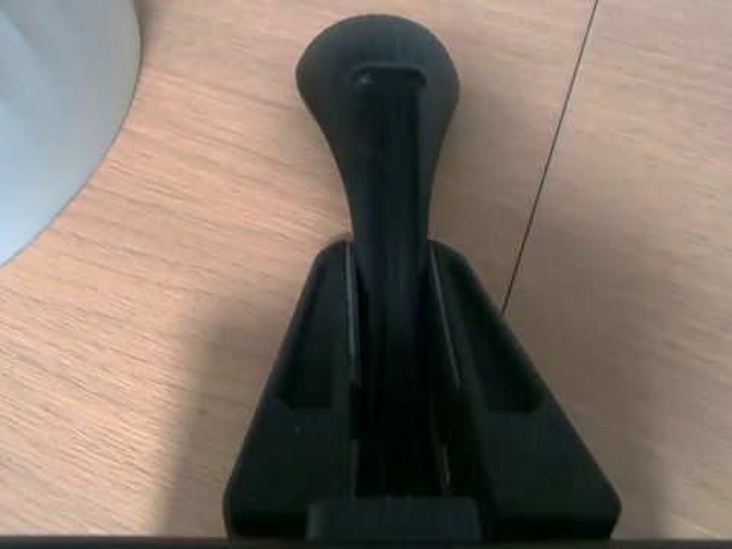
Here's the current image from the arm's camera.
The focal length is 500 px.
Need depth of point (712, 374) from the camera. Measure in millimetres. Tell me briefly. Relative to the camera, point (712, 374) sits at a depth of 131 millimetres.
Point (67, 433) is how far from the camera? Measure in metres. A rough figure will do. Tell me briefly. From the viewpoint of this photo, point (67, 433) is 0.12 metres away.
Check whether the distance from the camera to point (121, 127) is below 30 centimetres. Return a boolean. True
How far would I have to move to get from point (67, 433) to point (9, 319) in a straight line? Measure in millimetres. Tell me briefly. Straight-line distance, point (67, 433) to point (9, 319): 39 millimetres.
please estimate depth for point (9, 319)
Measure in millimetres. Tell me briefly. Point (9, 319) appears at a camera distance of 136 millimetres.
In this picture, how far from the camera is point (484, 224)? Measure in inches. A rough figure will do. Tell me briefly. Measured from the camera, point (484, 224) is 6 inches away.
